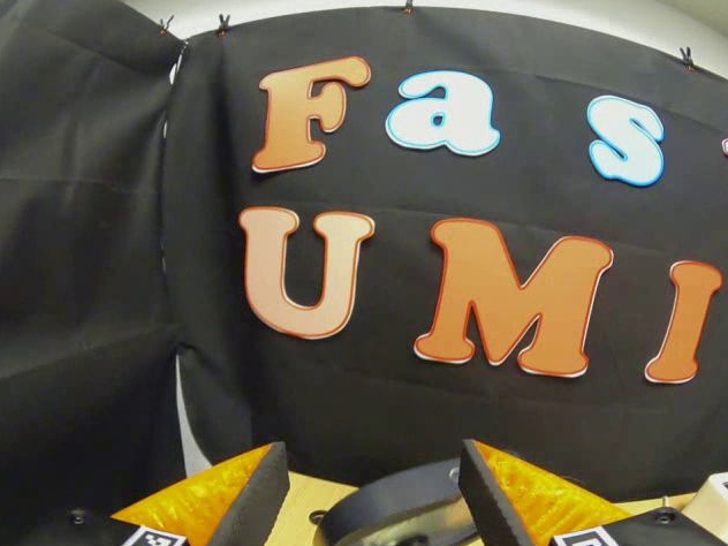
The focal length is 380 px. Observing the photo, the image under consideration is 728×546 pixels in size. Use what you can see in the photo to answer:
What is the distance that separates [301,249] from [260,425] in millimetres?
561

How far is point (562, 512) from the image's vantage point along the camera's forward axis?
7.6 cm

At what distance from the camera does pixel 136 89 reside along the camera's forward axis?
0.711m

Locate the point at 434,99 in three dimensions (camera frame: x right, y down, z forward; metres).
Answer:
(0.146, -0.418, 0.689)

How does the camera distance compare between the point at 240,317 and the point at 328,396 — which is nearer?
the point at 328,396

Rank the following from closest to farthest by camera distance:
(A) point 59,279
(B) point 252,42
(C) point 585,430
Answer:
(A) point 59,279 < (C) point 585,430 < (B) point 252,42

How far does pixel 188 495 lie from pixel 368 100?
2.681 feet

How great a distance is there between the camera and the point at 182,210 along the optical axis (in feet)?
2.786

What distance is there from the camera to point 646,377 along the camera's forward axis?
58.4cm

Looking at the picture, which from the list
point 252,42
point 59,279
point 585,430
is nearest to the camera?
point 59,279

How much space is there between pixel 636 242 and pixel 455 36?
652 millimetres

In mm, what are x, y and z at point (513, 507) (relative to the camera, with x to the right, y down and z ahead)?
(46, 80, 84)

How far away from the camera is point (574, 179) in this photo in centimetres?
62.2

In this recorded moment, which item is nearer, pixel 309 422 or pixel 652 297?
pixel 652 297

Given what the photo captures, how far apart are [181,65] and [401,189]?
82.5 cm

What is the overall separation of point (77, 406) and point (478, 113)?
3.502ft

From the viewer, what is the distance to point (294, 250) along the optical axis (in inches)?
30.79

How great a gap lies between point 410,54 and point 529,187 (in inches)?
17.20

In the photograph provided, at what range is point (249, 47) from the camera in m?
0.802

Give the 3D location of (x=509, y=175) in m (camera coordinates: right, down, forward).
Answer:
(0.280, -0.219, 0.653)

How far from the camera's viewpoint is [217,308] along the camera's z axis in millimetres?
876

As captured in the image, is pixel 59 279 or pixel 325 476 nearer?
pixel 59 279

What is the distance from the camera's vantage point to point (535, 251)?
63.7 centimetres
